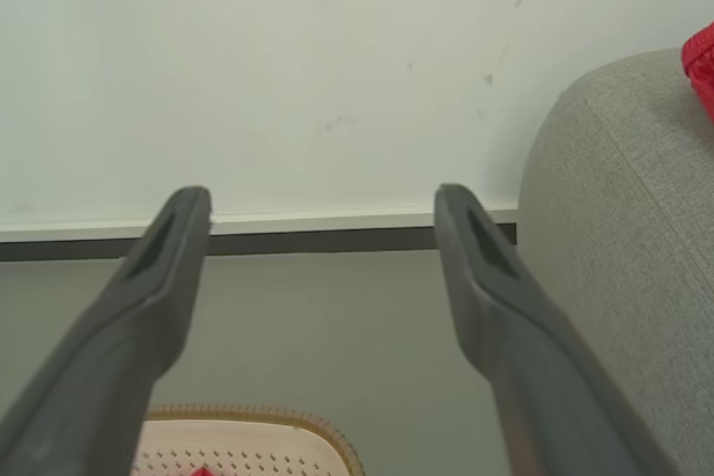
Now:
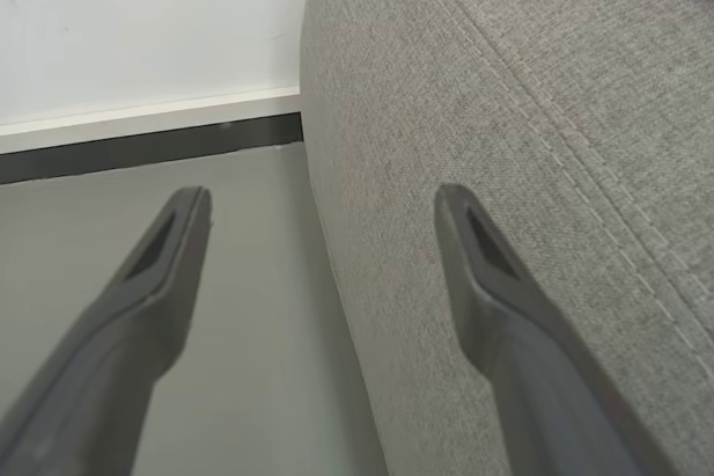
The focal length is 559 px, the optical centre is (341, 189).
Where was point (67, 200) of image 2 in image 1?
[329, 268]
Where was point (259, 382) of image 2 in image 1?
[470, 415]
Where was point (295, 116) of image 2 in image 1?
[502, 222]
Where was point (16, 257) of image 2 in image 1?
[296, 304]
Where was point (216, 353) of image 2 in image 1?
[438, 390]
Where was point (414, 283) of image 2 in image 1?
[607, 326]
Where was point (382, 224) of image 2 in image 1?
[587, 294]
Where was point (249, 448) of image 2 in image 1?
[462, 459]
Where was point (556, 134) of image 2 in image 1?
[685, 252]
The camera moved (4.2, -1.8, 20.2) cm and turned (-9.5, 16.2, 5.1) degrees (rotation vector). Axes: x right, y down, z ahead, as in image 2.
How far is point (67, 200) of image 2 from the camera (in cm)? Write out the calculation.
In image 1: (329, 268)
Lens distortion: small
With the camera's turn undone = (329, 268) rotated by (9.5, -16.2, -5.1) degrees = (170, 184)
Shift in x = 170 − 67 = 103 px
Pixels from centre = 170 − 341 = -171 px
Depth = (focal length × move right − pixels from centre × move ahead) / shift = (559 × 4.2 − (-171) × 20.2) / 103 = (2347.8 − (-3454.2)) / 103 = 5802 / 103 = 56.3 cm
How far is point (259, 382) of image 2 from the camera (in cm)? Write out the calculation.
In image 1: (470, 415)
Lens distortion: small
With the camera's turn undone = (470, 415) rotated by (9.5, -16.2, -5.1) degrees = (321, 304)
Shift in y = 304 − 382 = -78 px
Pixels from centre = 304 − 189 = 115 px
Depth = (focal length × move down − pixels from centre × move ahead) / shift = (559 × (-1.8) − 115 × 20.2) / (-78) = (-1006.2 − 2323) / (-78) = -3329.2 / (-78) = 42.7 cm
